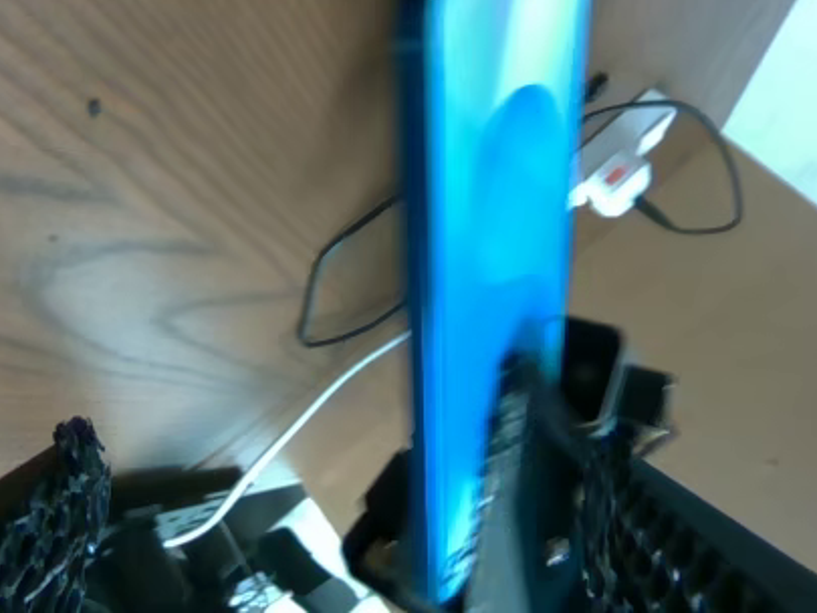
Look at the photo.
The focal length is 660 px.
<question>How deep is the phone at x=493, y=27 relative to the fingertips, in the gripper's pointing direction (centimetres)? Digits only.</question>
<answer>5.6</answer>
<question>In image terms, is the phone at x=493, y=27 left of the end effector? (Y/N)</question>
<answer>N</answer>
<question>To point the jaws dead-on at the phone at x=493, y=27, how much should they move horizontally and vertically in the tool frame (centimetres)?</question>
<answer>2.8 right / 5.6 up</answer>
